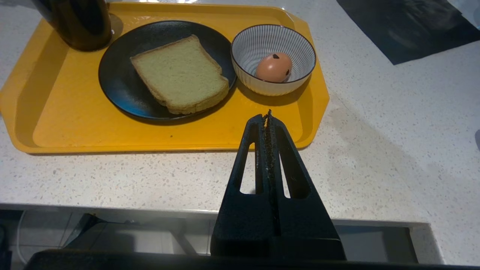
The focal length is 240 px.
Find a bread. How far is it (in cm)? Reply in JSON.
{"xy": [177, 68], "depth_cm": 32.8}
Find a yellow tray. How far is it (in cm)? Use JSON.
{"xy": [62, 118], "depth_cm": 32.5}
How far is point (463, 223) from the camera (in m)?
0.295
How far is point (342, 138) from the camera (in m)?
0.345
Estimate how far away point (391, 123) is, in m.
0.363
